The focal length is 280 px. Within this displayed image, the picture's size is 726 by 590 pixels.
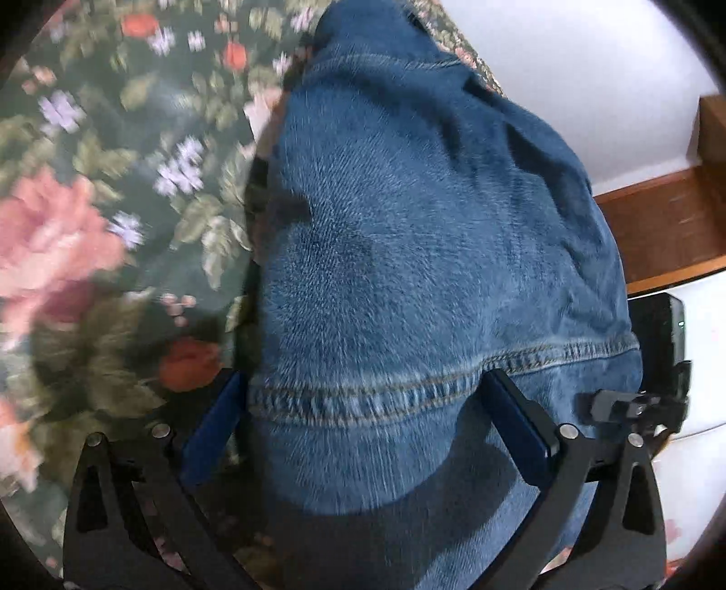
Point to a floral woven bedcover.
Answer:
(114, 182)

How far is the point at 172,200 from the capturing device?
0.299ft

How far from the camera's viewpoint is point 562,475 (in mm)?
48

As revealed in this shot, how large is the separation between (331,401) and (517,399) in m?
0.065

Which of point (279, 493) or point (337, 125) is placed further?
point (337, 125)

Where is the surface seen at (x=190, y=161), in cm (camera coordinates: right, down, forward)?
(-7.6, -5.7, 9.5)

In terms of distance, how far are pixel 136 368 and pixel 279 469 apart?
66 millimetres

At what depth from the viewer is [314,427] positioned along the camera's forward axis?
0.079m

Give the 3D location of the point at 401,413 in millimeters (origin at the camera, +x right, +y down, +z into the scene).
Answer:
(12, 38, 82)

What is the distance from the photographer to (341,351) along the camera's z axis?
0.085 m

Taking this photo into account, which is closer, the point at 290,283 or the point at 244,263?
the point at 290,283

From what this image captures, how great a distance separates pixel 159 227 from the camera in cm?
8.8

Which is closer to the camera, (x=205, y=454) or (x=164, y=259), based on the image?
(x=205, y=454)

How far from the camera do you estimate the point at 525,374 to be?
109 mm

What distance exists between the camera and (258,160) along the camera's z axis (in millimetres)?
120

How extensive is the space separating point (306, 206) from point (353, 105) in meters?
0.057

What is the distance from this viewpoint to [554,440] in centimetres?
6.1

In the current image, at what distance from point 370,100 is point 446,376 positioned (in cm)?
12.3
